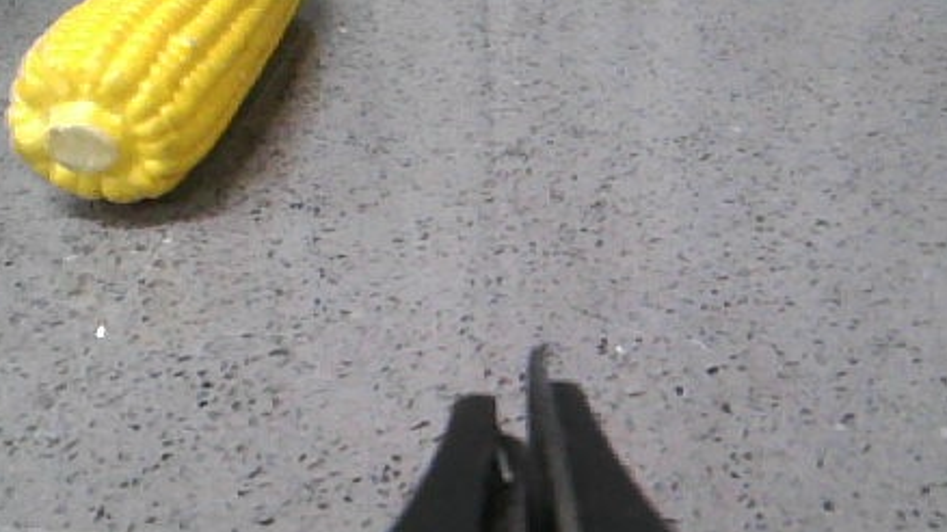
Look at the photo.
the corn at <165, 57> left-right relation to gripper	left
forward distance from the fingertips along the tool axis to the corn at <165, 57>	16.5 cm
